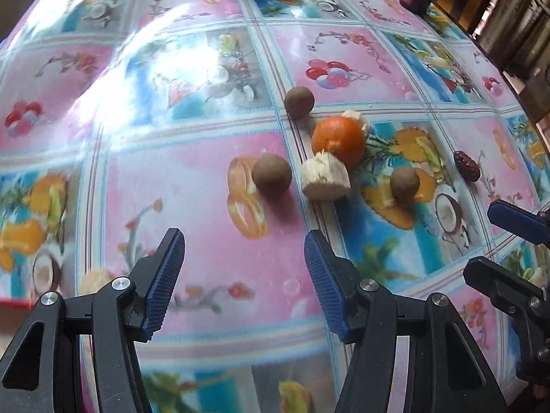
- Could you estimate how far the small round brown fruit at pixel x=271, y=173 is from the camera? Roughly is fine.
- 14 centimetres
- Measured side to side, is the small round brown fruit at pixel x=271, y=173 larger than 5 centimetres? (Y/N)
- N
